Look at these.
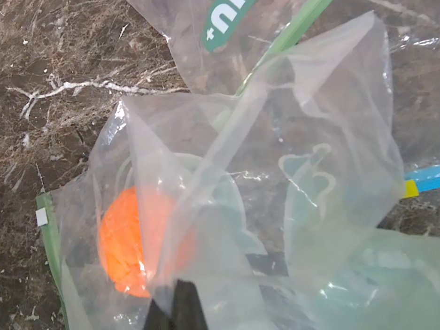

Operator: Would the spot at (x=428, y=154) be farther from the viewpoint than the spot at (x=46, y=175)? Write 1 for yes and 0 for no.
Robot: 0
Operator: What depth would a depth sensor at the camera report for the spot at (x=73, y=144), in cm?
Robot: Approx. 29.7 cm.
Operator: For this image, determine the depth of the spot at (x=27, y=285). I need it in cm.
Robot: Approx. 28.0 cm.
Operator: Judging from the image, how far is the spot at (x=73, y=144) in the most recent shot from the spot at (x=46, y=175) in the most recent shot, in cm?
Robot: Approx. 4.0 cm.
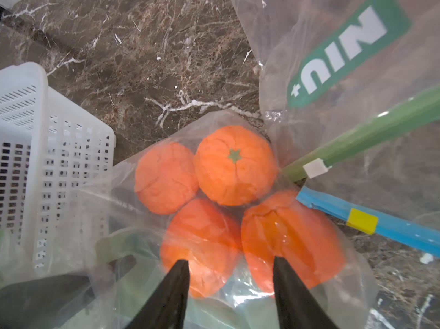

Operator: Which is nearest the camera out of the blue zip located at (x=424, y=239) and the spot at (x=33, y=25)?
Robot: The blue zip located at (x=424, y=239).
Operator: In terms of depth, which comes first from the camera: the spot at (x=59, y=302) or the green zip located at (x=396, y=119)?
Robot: The green zip located at (x=396, y=119).
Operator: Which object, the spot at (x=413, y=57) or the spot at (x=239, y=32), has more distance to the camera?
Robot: The spot at (x=239, y=32).
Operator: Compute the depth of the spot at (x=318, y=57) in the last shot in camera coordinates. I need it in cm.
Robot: Approx. 17.7 cm.
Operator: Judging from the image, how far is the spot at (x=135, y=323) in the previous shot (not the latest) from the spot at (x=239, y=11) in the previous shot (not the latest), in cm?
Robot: Approx. 22.8 cm.
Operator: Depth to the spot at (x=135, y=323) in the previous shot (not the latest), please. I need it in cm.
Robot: Approx. 25.3 cm.
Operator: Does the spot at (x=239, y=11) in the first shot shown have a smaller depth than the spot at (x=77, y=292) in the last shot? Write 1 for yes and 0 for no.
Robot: 0
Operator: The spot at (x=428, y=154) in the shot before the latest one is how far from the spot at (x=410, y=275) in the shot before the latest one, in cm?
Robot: Approx. 7.6 cm.
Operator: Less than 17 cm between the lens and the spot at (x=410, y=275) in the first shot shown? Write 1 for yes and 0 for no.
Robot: 0
